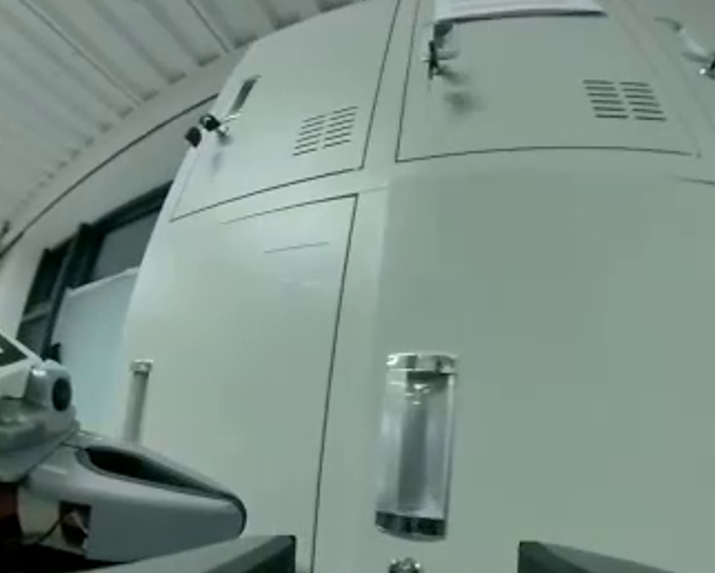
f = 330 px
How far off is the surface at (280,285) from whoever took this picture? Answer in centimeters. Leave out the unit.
28.5
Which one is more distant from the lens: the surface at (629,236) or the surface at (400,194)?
surface at (400,194)
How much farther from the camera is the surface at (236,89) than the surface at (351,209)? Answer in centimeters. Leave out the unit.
23.3
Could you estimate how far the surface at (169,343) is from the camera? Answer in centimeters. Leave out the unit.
31.6
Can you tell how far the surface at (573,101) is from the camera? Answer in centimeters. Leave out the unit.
26.6
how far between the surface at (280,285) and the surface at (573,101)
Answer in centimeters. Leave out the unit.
30.6
